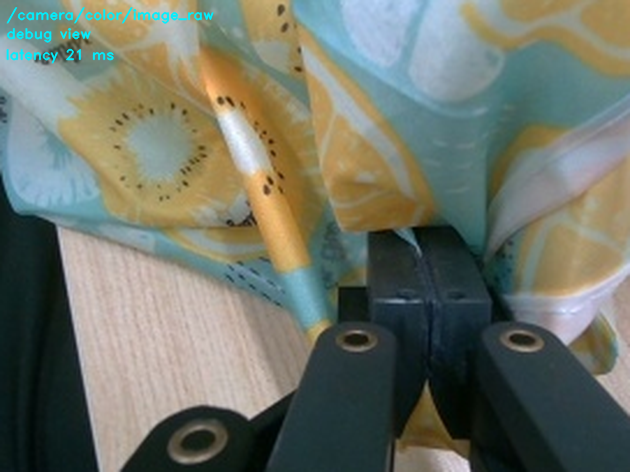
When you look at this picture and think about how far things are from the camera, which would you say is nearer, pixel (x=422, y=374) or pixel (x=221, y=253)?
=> pixel (x=422, y=374)
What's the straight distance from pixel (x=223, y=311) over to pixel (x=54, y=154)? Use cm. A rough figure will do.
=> 6
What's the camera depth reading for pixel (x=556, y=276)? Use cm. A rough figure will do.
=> 8
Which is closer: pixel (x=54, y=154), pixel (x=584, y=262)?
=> pixel (x=584, y=262)
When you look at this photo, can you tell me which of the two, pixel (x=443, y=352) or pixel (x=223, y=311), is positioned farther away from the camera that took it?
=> pixel (x=223, y=311)
